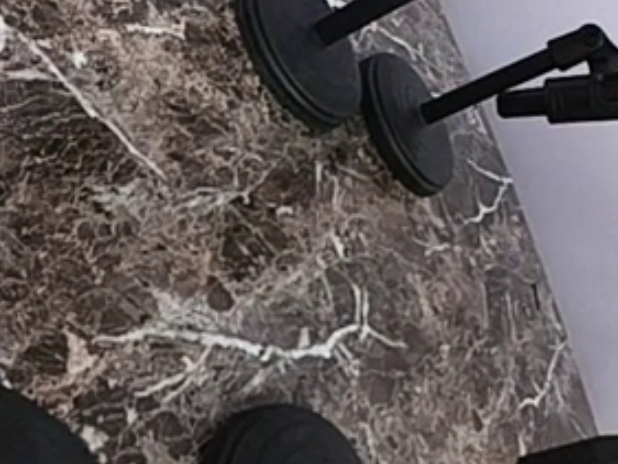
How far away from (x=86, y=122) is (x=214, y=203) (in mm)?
75

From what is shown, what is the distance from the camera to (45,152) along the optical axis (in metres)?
0.268

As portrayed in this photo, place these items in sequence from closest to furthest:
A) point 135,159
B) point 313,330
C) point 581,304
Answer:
point 135,159 < point 313,330 < point 581,304

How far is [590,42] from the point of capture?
1.537ft

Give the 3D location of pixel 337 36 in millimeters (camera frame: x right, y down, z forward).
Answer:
(17, -118, 444)

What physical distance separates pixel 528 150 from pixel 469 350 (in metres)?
0.373

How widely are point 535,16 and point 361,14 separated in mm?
448

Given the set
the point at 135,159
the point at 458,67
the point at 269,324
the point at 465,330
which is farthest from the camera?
the point at 458,67

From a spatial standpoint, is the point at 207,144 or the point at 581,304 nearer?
the point at 207,144

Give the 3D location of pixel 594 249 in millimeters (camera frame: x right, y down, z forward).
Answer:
(314, 19, 790)

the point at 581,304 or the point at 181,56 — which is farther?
the point at 581,304

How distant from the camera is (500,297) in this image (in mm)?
610

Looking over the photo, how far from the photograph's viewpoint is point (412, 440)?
41.2cm

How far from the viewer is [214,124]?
36.2 cm

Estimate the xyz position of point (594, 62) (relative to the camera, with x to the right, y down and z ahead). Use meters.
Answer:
(0.188, -0.113, 0.467)

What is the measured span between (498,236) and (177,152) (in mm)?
397

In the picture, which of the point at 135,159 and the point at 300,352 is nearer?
the point at 135,159

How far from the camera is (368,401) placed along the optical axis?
0.390m

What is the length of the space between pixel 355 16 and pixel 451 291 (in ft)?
0.683

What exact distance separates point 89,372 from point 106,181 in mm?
79

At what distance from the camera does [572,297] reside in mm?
806

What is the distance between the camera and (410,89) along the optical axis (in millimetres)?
547

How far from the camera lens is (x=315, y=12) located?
1.491 ft
